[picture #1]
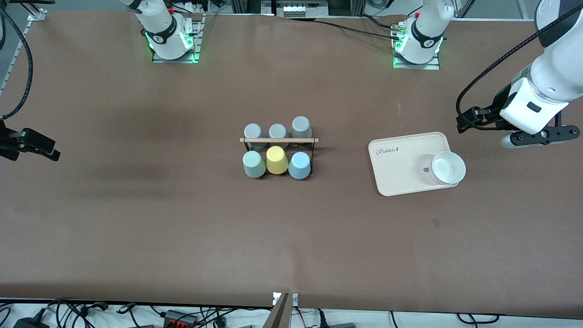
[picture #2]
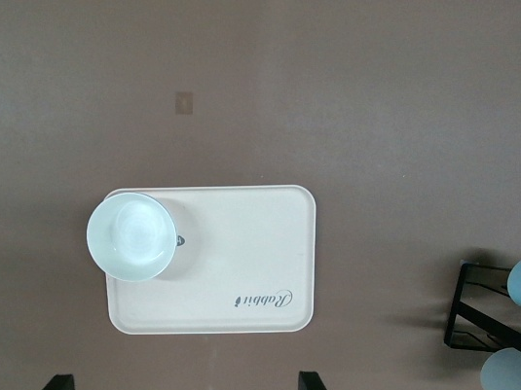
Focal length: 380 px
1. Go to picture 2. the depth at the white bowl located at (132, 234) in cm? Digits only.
53.6
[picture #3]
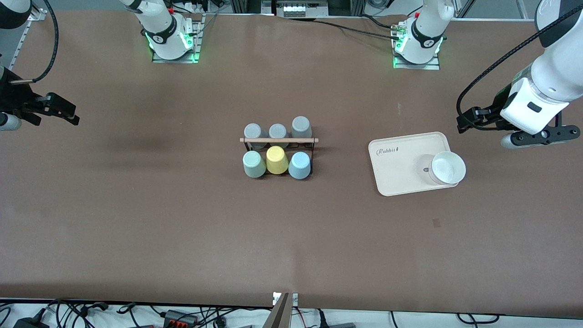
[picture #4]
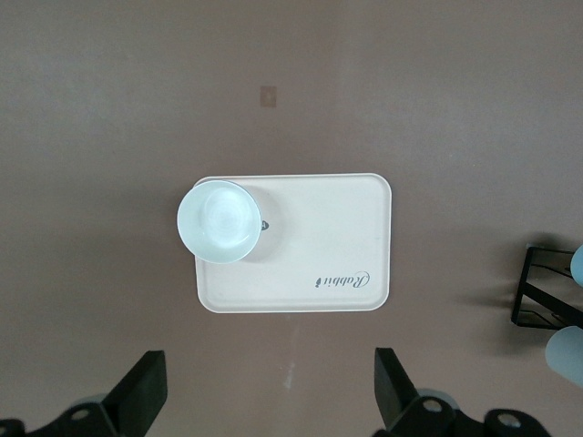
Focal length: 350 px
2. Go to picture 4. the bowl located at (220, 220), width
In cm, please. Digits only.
12.1
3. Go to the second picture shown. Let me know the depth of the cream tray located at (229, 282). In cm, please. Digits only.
56.5
